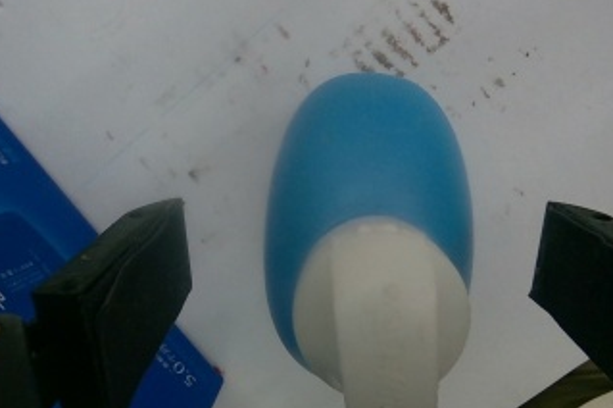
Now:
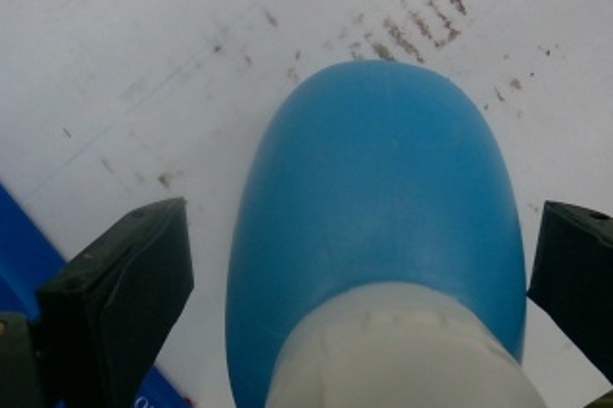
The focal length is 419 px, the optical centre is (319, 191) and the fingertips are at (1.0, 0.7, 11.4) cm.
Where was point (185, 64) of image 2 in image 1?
[210, 73]
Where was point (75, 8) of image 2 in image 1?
[115, 28]
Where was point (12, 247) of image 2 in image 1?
[67, 233]
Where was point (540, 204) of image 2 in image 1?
[537, 199]
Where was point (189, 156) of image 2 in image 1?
[214, 153]
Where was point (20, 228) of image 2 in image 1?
[71, 218]
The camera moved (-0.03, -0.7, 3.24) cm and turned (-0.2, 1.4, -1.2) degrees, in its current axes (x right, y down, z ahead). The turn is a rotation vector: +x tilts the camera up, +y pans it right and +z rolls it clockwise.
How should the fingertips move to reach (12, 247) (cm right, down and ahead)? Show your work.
Same point in image 1: (67, 233)
Lens distortion: small
With the camera's turn undone = (67, 233) rotated by (0.2, -1.4, 1.2) degrees = (52, 227)
Disparity in x = 52 - 12 = 40 px
Pixels from centre = 52 - 319 = -267 px
Depth = (focal length · move right - pixels from centre · move ahead) / disparity = (419 · (-0.03) - (-267) · 3.24) / 40 = (-12.57 - (-865.08)) / 40 = 852.51 / 40 = 21.3 cm
Right of the camera ≈ -15.8 cm
Down from the camera ≈ 2.9 cm
From the fingertips = (right, down, depth) - fingertips = (-15.8, 2.9, 21.3) - (1.0, 0.7, 11.4) = (-16.8, 2.2, 9.9) cm
Between the fingers? no
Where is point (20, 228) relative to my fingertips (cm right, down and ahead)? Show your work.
Same point in image 1: (71, 218)
Lens distortion: small
With the camera's turn undone = (71, 218) rotated by (0.2, -1.4, 1.2) degrees = (57, 212)
Disparity in x = 57 - 20 = 37 px
Pixels from centre = 57 - 319 = -262 px
Depth = (focal length · move right - pixels from centre · move ahead) / disparity = (419 · (-0.03) - (-262) · 3.24) / 37 = (-12.57 - (-848.88)) / 37 = 836.31 / 37 = 22.6 cm
Right of the camera ≈ -16.3 cm
Down from the camera ≈ 2.0 cm
From the fingertips = (right, down, depth) - fingertips = (-16.3, 2.0, 22.6) - (1.0, 0.7, 11.4) = (-17.3, 1.3, 11.2) cm
Between the fingers? no
